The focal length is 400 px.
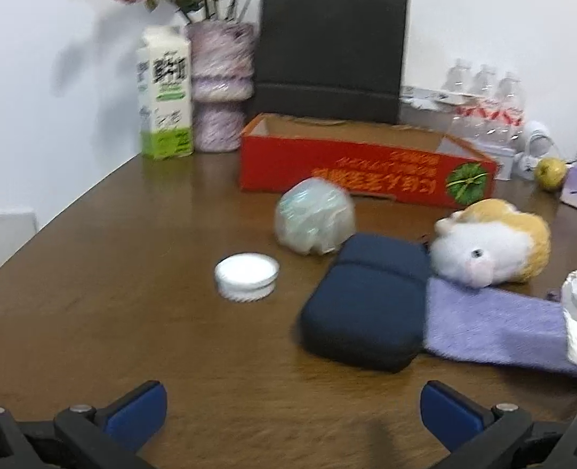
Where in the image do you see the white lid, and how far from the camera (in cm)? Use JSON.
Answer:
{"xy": [247, 277], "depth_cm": 27.2}

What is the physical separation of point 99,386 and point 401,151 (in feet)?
1.35

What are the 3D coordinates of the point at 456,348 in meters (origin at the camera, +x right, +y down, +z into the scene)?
(0.103, 0.067, 0.221)

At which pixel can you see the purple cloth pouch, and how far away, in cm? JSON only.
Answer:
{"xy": [499, 331], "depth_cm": 23.8}

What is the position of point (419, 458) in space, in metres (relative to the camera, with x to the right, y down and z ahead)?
(0.062, 0.103, 0.157)

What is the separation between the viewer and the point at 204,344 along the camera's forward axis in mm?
228

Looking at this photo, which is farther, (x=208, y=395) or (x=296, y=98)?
(x=296, y=98)

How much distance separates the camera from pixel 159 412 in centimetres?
12.4

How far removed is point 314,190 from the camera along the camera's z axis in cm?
32.3

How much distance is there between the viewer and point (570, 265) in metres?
0.36

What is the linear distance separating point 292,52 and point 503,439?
685mm

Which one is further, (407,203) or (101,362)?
(407,203)

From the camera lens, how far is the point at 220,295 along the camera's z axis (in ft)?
0.91

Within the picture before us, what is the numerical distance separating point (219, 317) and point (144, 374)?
0.223 feet

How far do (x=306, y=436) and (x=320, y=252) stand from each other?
0.18m

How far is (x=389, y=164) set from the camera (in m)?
0.48

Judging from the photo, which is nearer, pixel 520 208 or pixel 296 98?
pixel 520 208

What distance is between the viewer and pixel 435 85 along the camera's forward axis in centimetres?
77.0

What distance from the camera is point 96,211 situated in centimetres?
42.9
